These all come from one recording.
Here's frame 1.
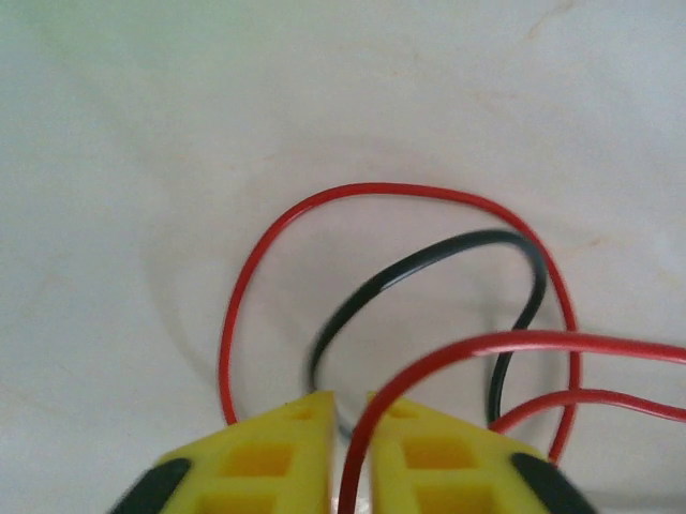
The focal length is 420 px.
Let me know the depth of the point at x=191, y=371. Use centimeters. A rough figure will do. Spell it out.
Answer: twelve centimetres
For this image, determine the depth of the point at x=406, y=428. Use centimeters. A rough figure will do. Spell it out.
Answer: seven centimetres
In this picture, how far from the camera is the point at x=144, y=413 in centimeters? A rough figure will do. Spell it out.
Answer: twelve centimetres
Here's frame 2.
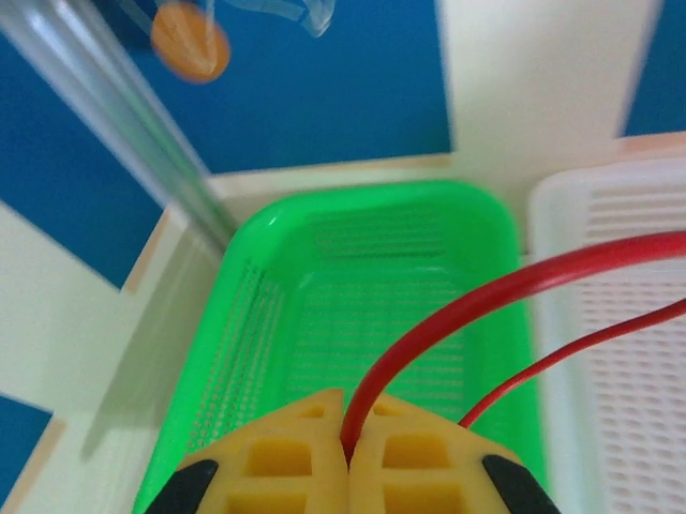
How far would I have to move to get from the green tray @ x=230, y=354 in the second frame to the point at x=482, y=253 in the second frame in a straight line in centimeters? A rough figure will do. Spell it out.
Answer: twenty-four centimetres
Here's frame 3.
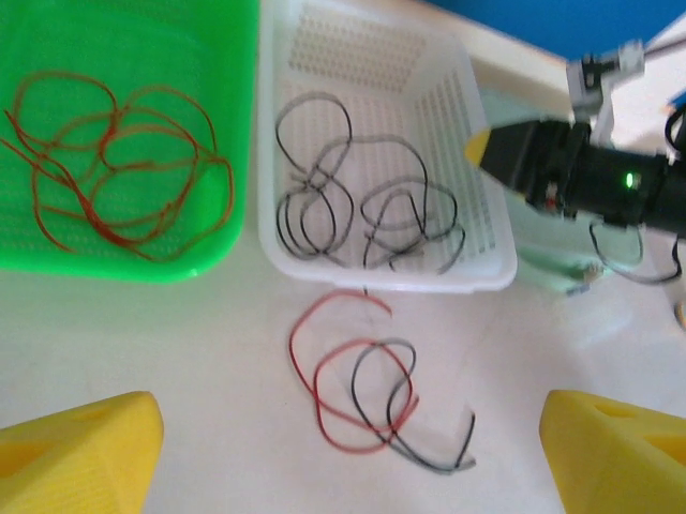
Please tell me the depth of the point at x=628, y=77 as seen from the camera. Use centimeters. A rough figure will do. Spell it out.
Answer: thirty-one centimetres
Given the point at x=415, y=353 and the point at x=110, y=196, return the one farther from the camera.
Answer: the point at x=415, y=353
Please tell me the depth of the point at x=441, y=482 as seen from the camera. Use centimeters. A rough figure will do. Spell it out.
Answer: forty-two centimetres
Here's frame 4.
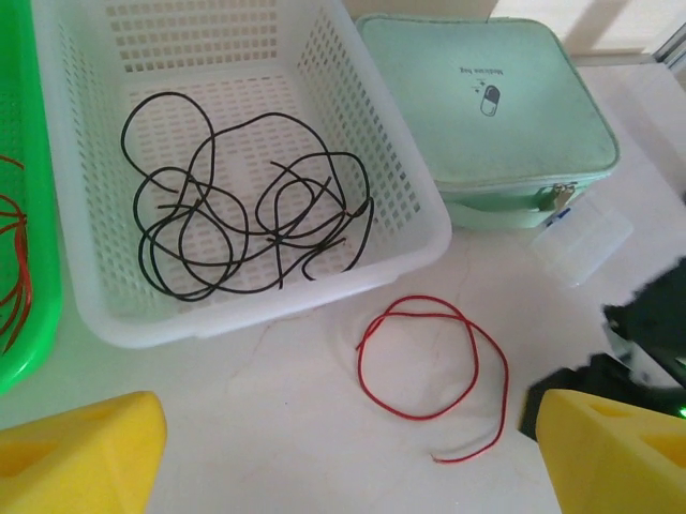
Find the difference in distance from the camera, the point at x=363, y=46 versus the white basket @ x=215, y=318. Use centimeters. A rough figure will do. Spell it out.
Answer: thirteen centimetres
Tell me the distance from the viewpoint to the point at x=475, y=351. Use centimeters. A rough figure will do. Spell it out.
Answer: forty centimetres
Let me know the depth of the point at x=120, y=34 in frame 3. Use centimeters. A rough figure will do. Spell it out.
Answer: forty-seven centimetres
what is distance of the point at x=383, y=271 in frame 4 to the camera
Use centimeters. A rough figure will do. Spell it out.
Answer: thirty centimetres
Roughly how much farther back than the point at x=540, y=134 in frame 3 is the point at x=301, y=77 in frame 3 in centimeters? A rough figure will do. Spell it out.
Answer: twenty-one centimetres
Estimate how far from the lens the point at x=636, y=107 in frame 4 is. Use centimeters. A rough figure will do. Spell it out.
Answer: sixty-one centimetres
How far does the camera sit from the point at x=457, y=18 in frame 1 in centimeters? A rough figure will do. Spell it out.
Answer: thirteen centimetres
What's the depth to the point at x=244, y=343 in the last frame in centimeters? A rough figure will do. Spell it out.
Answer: thirty-six centimetres
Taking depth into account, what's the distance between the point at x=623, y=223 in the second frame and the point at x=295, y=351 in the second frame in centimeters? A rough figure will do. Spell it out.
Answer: thirty-two centimetres
